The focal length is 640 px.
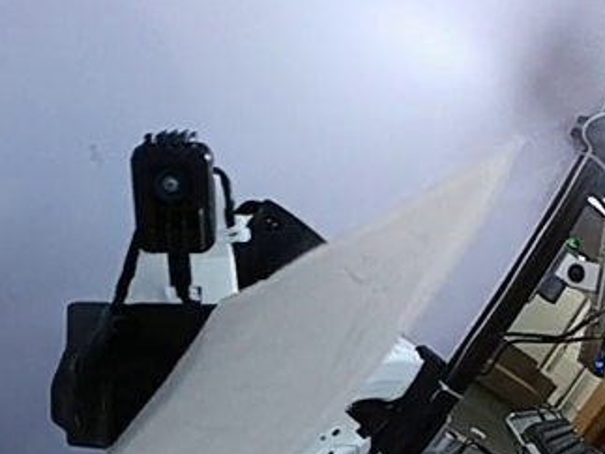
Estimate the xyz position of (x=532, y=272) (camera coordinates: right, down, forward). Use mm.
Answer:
(294, 51, 784)

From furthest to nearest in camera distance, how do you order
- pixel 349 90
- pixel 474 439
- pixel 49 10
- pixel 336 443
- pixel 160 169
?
pixel 474 439, pixel 349 90, pixel 49 10, pixel 336 443, pixel 160 169

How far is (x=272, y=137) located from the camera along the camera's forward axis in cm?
70.1

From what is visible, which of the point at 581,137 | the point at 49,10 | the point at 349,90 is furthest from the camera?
the point at 581,137

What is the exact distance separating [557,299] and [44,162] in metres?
0.646

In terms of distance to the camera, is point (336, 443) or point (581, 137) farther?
point (581, 137)

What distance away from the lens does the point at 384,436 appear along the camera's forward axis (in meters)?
0.620

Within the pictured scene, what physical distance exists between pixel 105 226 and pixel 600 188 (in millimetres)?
608

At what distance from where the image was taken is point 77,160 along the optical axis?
66.4 cm

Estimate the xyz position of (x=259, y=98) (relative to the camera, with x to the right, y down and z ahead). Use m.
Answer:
(-0.044, -0.139, 0.690)

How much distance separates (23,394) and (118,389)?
501 mm

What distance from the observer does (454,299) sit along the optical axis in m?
0.786

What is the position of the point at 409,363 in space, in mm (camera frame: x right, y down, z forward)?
(100, 122, 582)

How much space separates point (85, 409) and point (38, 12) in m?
0.523

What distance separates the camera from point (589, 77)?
761 mm

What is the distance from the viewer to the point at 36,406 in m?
0.708

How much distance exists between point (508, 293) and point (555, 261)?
76mm

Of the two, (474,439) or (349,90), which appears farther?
(474,439)

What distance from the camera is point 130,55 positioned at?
2.145 ft

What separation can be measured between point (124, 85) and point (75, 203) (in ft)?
0.460

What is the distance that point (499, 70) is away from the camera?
73.6cm

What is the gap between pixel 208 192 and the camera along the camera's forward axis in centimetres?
28.8

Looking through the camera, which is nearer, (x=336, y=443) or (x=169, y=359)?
(x=169, y=359)
